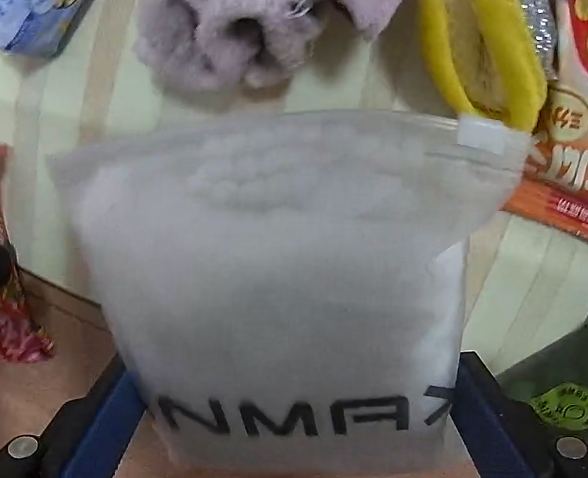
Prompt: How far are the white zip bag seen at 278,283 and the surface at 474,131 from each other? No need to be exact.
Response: 53 millimetres

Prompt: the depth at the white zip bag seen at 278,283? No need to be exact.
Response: 94 millimetres

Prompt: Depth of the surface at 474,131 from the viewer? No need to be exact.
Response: 84 millimetres

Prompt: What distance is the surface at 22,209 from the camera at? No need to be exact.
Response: 167 millimetres

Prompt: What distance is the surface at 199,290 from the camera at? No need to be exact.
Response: 96 millimetres

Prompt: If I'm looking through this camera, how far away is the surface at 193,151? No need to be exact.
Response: 92 millimetres

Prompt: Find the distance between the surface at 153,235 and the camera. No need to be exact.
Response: 95 millimetres

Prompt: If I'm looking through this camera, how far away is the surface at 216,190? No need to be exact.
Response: 92 millimetres

